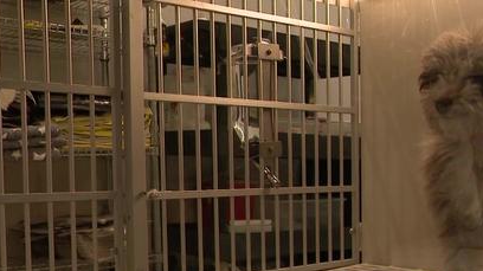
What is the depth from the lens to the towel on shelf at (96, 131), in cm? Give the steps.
Edge pixels: (52, 124), (153, 113)
Actual span parallel to the image plane ≈ 20.7 cm
Apparent span = √((153 - 52)² + (124 - 113)²) = 102 px
Focal length ≈ 680 px
Depth = focal length · actual span / apparent span = 680 · 20.7 / 102 = 138.0 cm
